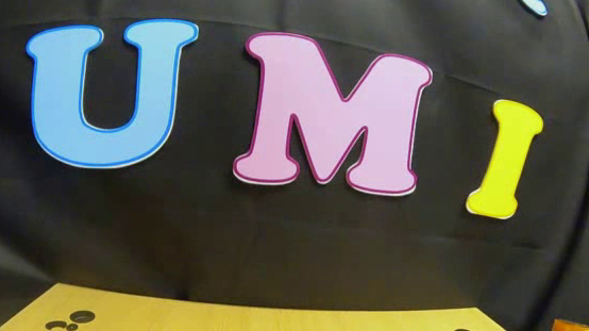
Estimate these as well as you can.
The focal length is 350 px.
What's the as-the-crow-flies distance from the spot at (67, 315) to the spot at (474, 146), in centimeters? Approximately 92.0 cm
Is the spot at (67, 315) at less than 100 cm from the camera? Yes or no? Yes
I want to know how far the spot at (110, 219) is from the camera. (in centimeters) Approximately 56.7 cm
